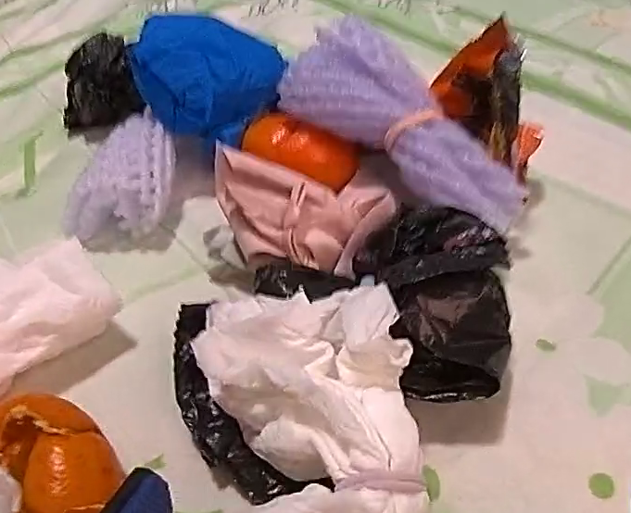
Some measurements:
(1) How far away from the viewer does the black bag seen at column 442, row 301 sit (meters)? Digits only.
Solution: 0.177
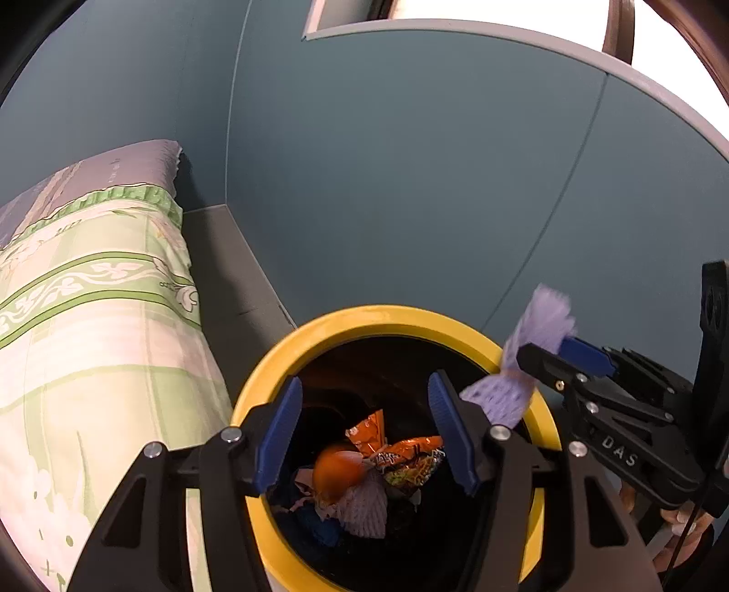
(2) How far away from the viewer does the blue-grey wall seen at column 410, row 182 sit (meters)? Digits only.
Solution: 0.377
